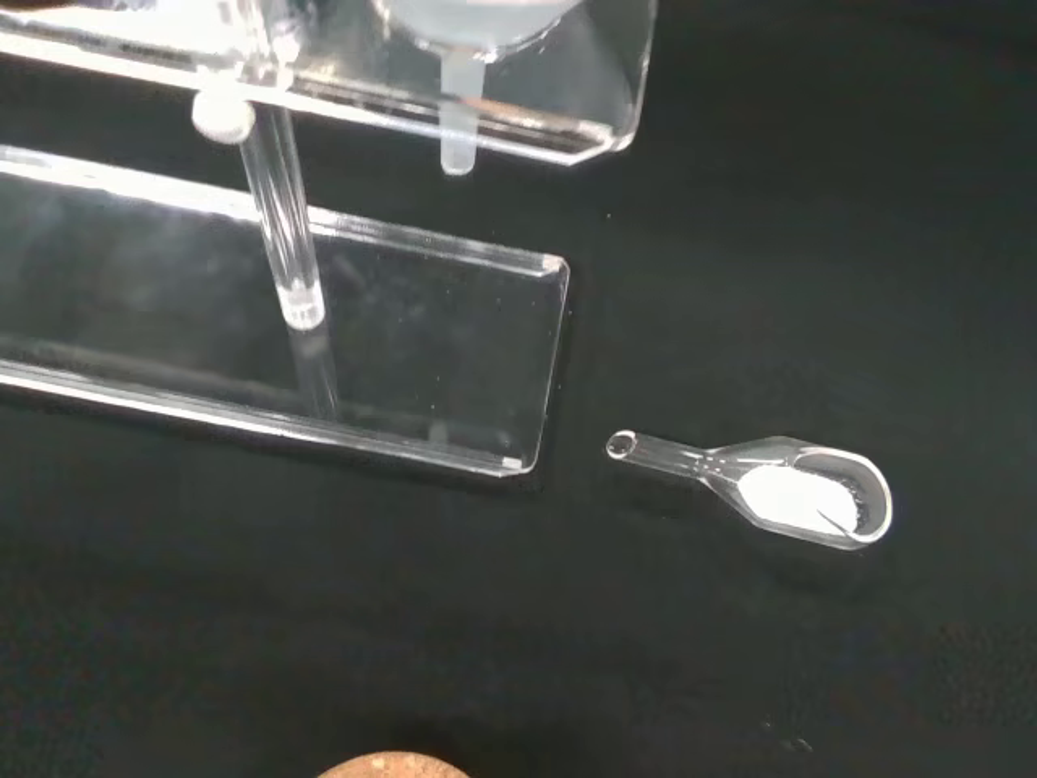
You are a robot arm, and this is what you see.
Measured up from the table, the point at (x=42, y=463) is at 0 in.
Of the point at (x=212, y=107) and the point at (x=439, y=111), the point at (x=439, y=111) is higher.
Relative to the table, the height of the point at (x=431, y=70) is 7 in.
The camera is 14 in above the table.
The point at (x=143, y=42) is 7 in above the table.
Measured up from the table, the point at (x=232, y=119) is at 6 in.
